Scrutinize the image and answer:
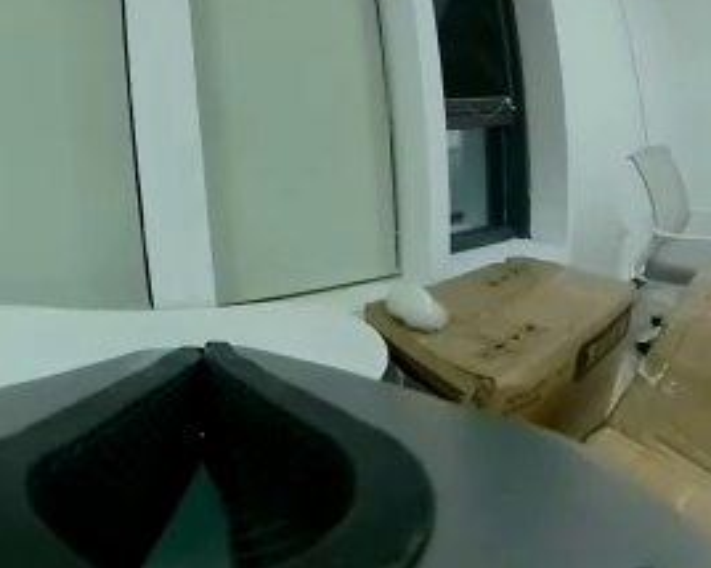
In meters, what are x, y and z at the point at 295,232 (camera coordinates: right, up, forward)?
(-0.212, 0.183, 1.468)

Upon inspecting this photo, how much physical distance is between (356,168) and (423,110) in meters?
0.326

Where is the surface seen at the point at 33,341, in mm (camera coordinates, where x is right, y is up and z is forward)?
(-860, -223, 912)

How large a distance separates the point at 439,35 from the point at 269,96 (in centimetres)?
87.9

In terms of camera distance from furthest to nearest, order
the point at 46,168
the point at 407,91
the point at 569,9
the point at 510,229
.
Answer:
the point at 510,229, the point at 569,9, the point at 407,91, the point at 46,168

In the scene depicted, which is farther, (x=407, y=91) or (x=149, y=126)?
(x=407, y=91)

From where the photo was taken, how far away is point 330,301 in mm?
1526

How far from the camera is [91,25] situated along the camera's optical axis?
34.39 inches

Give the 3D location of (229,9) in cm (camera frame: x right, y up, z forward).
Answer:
(-37.9, 91.7, 108.9)

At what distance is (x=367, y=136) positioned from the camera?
1.486 meters

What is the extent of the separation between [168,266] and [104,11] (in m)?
0.867

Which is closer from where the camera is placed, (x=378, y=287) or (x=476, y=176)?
(x=378, y=287)

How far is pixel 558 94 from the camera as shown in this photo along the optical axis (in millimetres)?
1737

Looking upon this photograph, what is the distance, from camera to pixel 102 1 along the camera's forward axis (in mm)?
861

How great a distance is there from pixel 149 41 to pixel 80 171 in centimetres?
48.4

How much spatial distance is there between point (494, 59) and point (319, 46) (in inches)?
38.25

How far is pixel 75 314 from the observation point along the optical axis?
0.995 m

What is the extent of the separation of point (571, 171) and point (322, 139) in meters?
1.214

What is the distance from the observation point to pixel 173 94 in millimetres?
971

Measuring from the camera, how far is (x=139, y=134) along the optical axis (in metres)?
0.959

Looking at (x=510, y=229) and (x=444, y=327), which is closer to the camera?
(x=444, y=327)

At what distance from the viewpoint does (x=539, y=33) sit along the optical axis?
167.3cm

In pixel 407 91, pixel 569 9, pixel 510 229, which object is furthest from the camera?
pixel 510 229
